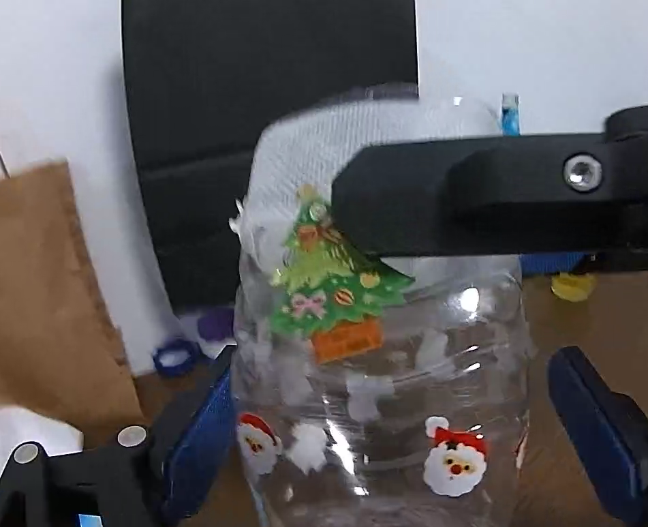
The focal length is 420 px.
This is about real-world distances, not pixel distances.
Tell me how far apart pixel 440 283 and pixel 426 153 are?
24mm

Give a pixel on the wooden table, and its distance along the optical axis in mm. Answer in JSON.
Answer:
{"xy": [608, 321], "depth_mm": 463}

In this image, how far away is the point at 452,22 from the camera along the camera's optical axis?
49.3 centimetres

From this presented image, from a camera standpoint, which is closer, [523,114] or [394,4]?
[394,4]

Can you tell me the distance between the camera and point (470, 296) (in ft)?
0.250

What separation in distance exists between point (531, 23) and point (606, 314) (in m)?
0.484

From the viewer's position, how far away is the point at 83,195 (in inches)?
14.69

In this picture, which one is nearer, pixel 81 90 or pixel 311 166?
pixel 311 166

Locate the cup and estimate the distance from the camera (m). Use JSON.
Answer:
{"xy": [383, 403], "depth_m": 0.079}

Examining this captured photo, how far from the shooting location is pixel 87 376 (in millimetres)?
364

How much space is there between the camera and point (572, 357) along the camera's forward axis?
9.6cm

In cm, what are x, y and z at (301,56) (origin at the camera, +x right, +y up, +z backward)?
(-2.2, 16.0, -30.1)

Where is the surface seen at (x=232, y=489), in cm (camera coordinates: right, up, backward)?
(-8.6, -19.3, -32.0)

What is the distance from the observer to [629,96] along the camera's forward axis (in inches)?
29.81

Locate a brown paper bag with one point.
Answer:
(15, 280)

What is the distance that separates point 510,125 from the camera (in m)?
0.569

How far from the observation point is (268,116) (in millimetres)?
313

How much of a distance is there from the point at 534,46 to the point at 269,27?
0.520 meters

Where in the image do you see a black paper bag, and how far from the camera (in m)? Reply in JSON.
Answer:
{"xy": [267, 89], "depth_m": 0.304}

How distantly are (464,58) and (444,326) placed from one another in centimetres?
57.3

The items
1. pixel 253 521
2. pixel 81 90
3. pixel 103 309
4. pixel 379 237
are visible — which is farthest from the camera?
pixel 103 309
